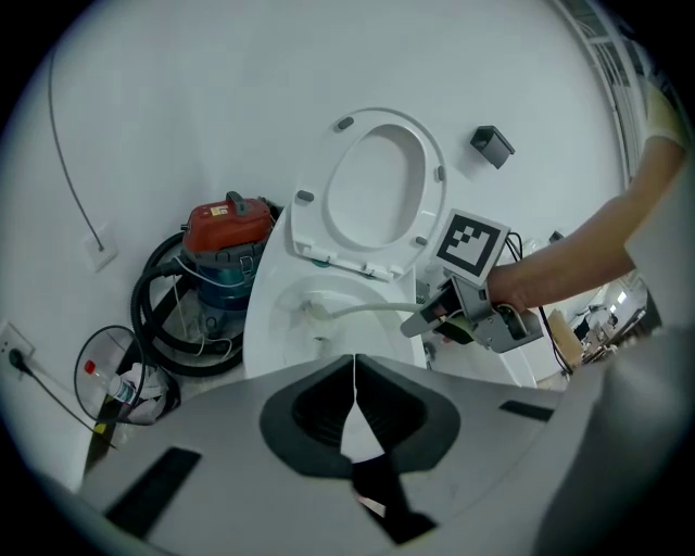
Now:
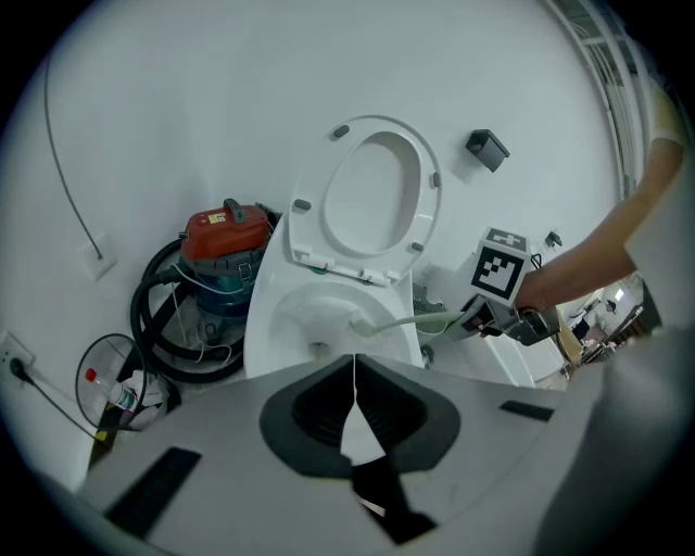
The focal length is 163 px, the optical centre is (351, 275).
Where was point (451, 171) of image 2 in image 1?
[456, 167]
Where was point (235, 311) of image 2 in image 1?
[235, 304]
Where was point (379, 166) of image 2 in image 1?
[383, 159]
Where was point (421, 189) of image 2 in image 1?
[426, 182]
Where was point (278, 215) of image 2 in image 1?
[280, 208]
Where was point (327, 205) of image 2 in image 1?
[330, 197]
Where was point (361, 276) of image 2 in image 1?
[363, 270]
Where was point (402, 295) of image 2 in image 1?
[405, 291]
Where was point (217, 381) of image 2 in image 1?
[218, 375]
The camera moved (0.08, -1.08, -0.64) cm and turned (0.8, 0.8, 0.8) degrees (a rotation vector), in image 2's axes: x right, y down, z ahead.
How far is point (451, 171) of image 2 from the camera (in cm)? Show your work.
Match in image 1: (456, 167)
Lens distortion: too large to triangulate
Estimated depth ≈ 62.8 cm
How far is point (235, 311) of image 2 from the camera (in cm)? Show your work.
Match in image 1: (235, 304)
Lens distortion: too large to triangulate
Estimated depth ≈ 51.8 cm
